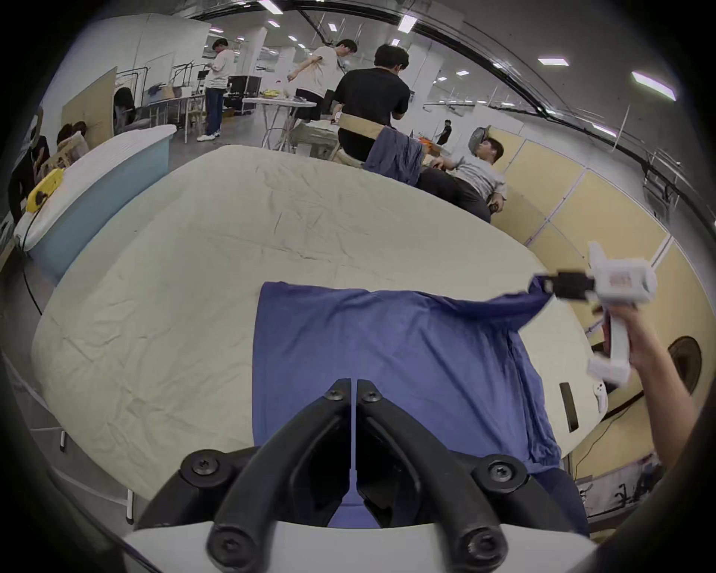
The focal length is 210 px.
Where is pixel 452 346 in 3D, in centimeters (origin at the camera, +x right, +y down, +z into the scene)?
(18.0, 11.1, 37.0)

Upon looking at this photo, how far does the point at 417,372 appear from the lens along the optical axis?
31.6 cm

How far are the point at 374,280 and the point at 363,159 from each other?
40.95 inches

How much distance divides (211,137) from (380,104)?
9.316 ft

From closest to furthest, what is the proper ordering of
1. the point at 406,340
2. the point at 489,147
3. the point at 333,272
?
the point at 406,340 → the point at 333,272 → the point at 489,147

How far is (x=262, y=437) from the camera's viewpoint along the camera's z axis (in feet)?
0.640

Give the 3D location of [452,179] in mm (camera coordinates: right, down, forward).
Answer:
(665, -760, 1274)

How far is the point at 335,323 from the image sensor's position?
1.090 feet

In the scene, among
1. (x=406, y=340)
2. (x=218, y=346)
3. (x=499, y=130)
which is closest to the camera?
(x=218, y=346)

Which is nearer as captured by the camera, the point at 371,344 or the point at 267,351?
the point at 267,351

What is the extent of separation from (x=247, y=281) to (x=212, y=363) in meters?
0.150

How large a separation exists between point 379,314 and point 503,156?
292.5cm

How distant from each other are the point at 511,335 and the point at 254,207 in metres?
0.713

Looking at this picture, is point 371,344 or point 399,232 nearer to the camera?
point 371,344

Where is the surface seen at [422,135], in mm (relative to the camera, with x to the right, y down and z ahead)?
(1900, -4523, 5059)

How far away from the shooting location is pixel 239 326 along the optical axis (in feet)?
0.904

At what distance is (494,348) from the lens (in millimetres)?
397

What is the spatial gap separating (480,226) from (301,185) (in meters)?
0.877

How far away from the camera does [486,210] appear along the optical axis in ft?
3.843

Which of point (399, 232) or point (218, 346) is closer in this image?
point (218, 346)

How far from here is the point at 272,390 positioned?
9.35 inches

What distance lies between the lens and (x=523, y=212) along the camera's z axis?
161.8 cm

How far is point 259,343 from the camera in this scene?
272 mm
